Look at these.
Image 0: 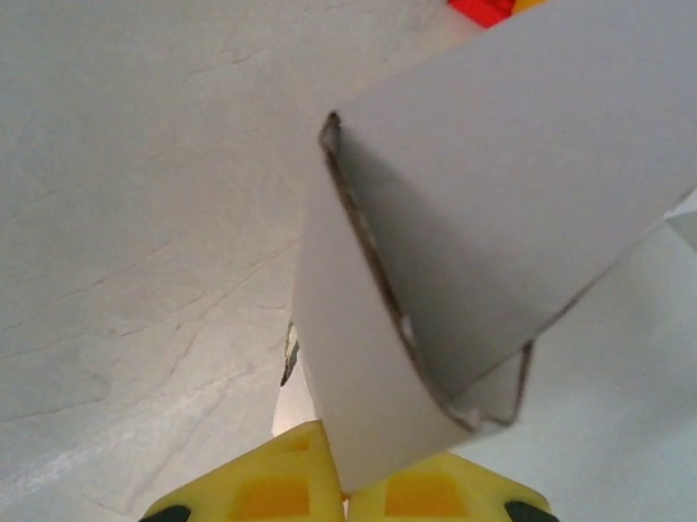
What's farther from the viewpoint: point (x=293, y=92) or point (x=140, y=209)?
point (x=293, y=92)

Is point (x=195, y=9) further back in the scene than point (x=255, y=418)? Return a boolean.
false

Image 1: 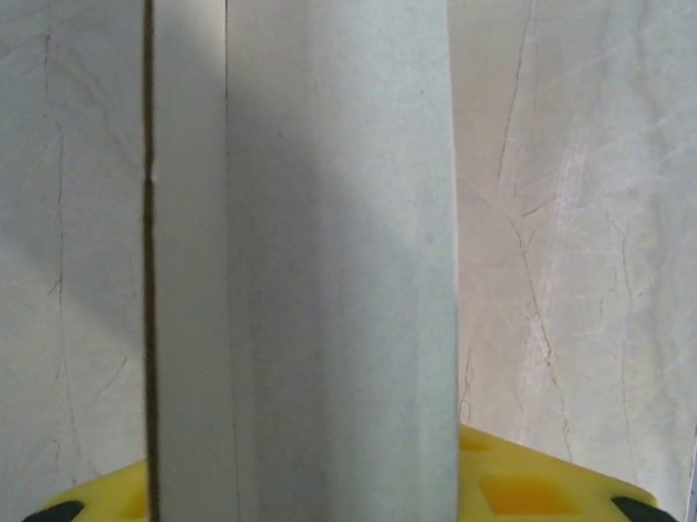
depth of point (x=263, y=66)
approx. 59 mm

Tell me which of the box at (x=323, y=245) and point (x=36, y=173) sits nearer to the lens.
the box at (x=323, y=245)

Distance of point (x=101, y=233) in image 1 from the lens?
approx. 191 mm

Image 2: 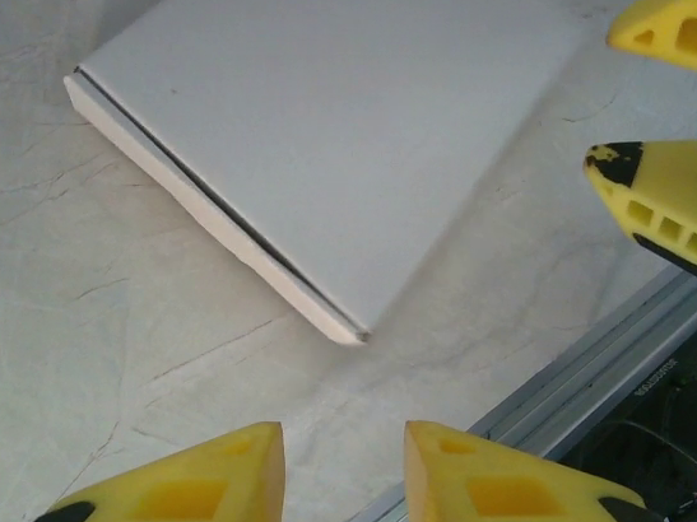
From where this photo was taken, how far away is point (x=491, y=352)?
approx. 256 mm

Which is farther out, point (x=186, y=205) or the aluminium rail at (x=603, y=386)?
the aluminium rail at (x=603, y=386)

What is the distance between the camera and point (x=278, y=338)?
approx. 203 mm

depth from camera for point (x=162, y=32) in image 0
approx. 179 mm

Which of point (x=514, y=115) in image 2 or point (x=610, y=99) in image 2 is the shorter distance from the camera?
point (x=514, y=115) in image 2

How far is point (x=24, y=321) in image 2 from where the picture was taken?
approx. 162 mm

